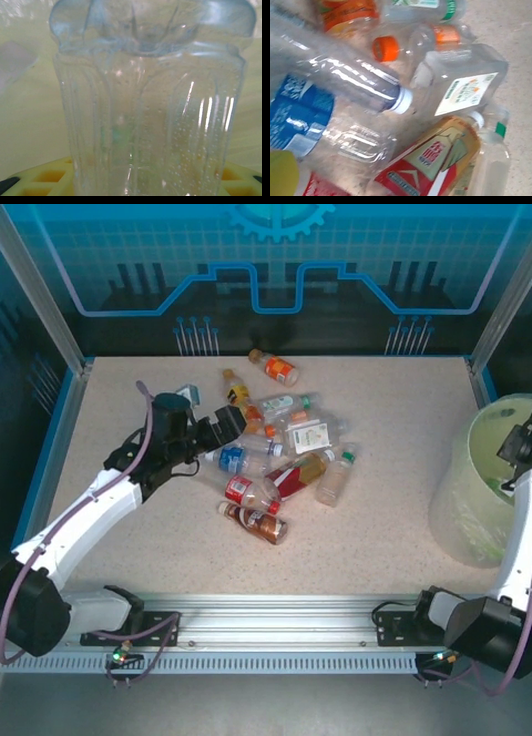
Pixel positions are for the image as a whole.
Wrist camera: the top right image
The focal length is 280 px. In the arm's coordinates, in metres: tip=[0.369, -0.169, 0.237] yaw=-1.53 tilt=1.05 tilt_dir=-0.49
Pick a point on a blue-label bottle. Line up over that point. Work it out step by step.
Blue-label bottle: pixel (292, 115)
Spot straight below the gripper: (275, 168)
Gap right in the image ≈ -0.008 m (measured in the arm's xy plane; from this camera angle, the point appears right of the landing spot)
Gap up in the image ≈ 0.039 m
Image right, in the arm's axes = (cos(yaw), sin(yaw)) = (cos(-1.53), sin(-1.53)) = (0.041, -0.999)
Image up, in the arm's axes = (-sin(yaw), cos(yaw)) = (0.999, 0.041)
Move = gap right × image right + gap up × image up = -0.008 × (0.041, -0.999) + 0.039 × (0.999, 0.041) = (0.039, 0.010) m
New position = tip + move = (0.369, -0.169) + (0.039, 0.010) = (0.408, -0.159) m
Distance to move = √(0.039² + 0.010²) = 0.040 m
Lined up to begin with (within 0.02 m)? 0.040 ≥ 0.02, so no
